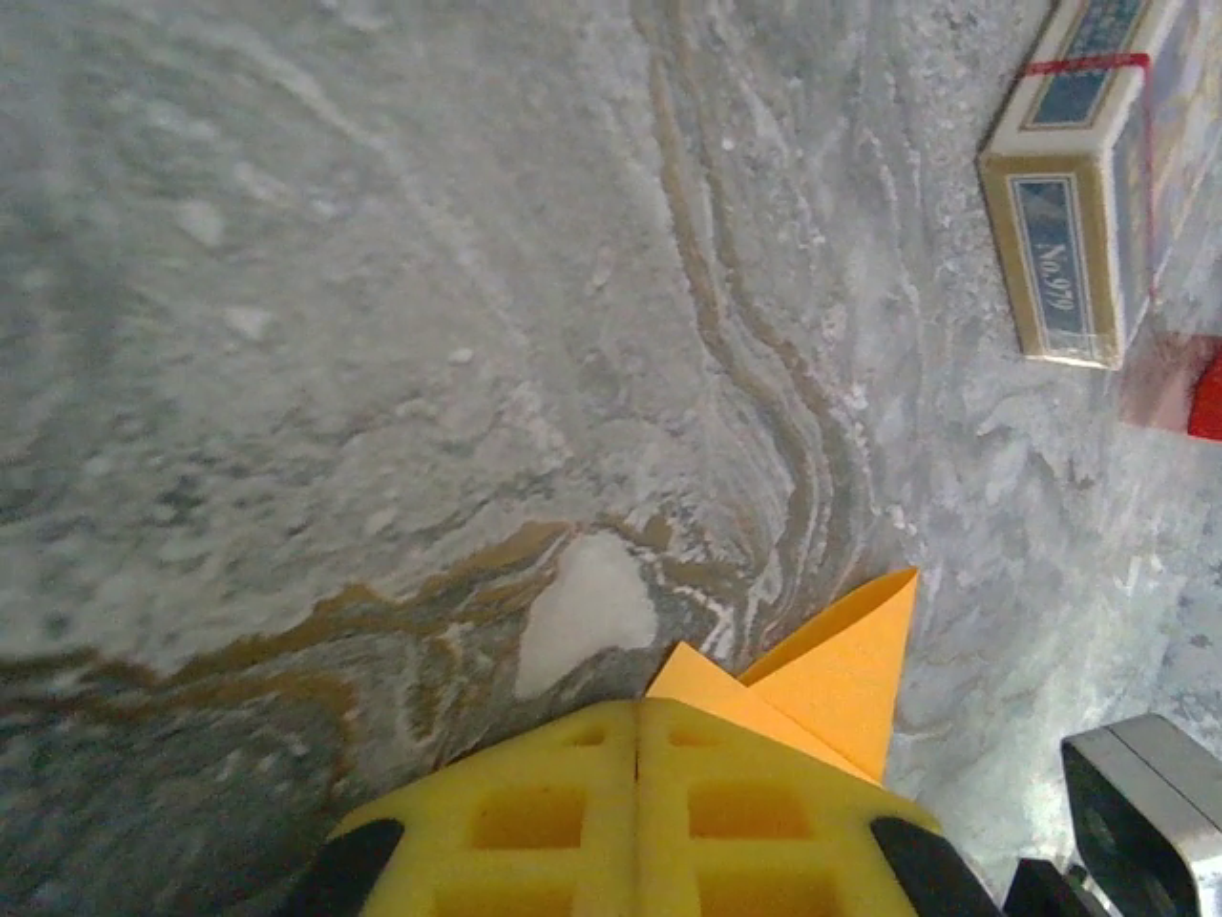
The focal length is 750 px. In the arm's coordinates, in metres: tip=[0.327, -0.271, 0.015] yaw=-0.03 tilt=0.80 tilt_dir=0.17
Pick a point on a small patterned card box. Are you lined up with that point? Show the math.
Small patterned card box: at (1079, 182)
Spot straight below the gripper: (621, 735)
Offset right in the image: about 0.085 m
Offset up in the image: about 0.068 m
Image right, in the arm's axes = (cos(yaw), sin(yaw)) = (cos(-0.03), sin(-0.03)) = (1.000, -0.030)
Image up, in the arm's axes = (-sin(yaw), cos(yaw)) = (0.030, 1.000)
Move = offset right * image right + offset up * image up = 0.085 * (1.000, -0.030) + 0.068 * (0.030, 1.000) = (0.087, 0.065) m
Target = tip + move = (0.327, -0.271) + (0.087, 0.065) = (0.414, -0.206) m
Length of the move = sqrt(0.087^2 + 0.065^2) = 0.109 m
Lined up (within 0.02 m)? 0.109 >= 0.02, so no
